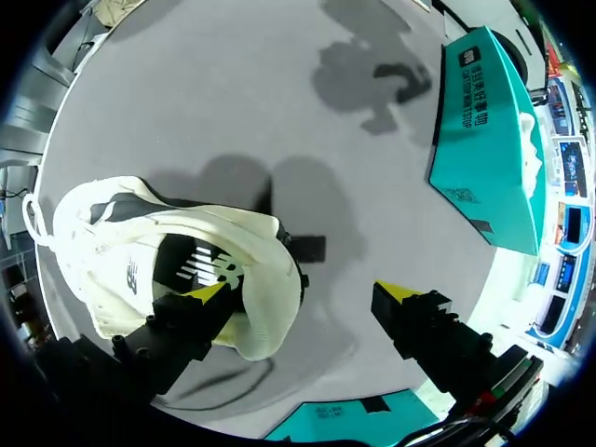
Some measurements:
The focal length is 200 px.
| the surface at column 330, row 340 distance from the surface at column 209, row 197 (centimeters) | 22.0 |
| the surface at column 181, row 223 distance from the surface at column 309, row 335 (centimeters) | 19.6 |
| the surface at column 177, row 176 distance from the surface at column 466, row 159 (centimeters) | 31.9 |
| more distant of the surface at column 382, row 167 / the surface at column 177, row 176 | surface at column 382, row 167 |
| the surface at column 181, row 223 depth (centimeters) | 9.8 |
